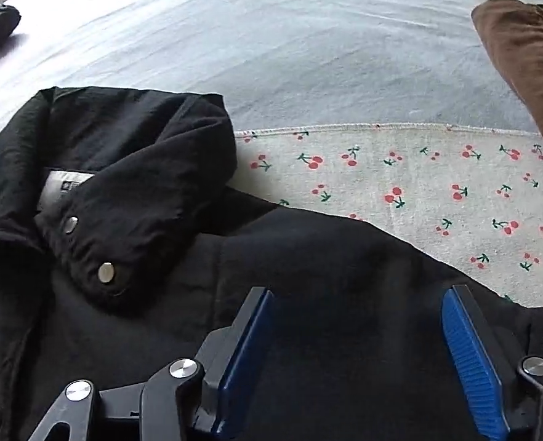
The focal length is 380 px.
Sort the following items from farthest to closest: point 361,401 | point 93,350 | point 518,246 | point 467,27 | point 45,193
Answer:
point 467,27 > point 45,193 > point 518,246 > point 93,350 > point 361,401

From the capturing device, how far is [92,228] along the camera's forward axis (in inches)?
8.58

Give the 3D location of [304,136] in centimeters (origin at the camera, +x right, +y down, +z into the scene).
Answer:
(2.4, -6.4, 28.7)

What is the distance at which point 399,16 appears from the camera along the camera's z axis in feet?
1.326

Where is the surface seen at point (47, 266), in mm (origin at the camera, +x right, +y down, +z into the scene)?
(-149, 31, 215)

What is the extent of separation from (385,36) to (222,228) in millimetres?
302

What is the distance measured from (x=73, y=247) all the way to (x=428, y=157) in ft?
0.833

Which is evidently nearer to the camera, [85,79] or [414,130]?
[414,130]

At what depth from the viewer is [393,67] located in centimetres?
33.5

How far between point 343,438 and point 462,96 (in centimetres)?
30.2

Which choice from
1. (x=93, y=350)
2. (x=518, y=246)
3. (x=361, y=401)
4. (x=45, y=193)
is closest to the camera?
(x=361, y=401)

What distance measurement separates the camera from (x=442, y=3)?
0.428m

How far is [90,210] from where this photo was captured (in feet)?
0.743

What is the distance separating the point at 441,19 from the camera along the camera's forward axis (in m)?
0.397

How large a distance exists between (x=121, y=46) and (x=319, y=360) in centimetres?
44.9

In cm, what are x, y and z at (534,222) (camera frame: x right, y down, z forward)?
(17.9, 0.4, 21.6)

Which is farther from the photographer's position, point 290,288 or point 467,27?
point 467,27

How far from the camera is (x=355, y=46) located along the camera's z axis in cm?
36.2

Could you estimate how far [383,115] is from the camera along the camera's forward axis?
29.4cm

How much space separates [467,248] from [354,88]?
18.1 cm

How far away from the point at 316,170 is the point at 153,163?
0.112 metres

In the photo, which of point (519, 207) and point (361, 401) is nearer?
point (361, 401)

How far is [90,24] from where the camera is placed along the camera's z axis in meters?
0.500
